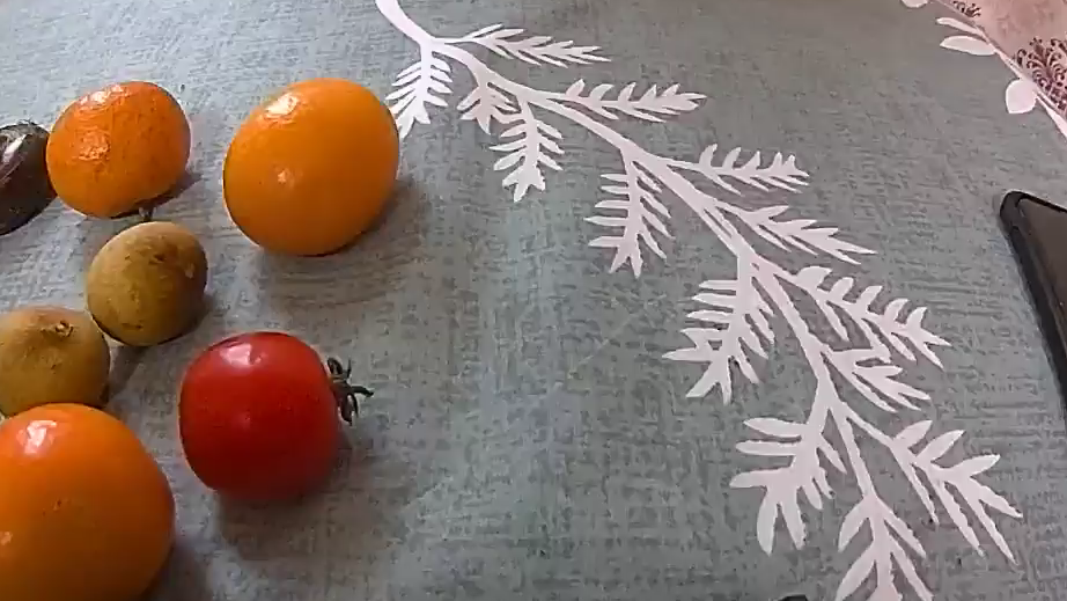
<question>Once the photo is flipped top to bottom, which side of the frame holds the tomato at [263, 408], left or right?</question>
<answer>left</answer>
<question>Pushing it toward the image centre, which direction does the tomato at [263, 408] go: right or left?</question>
<answer>right</answer>
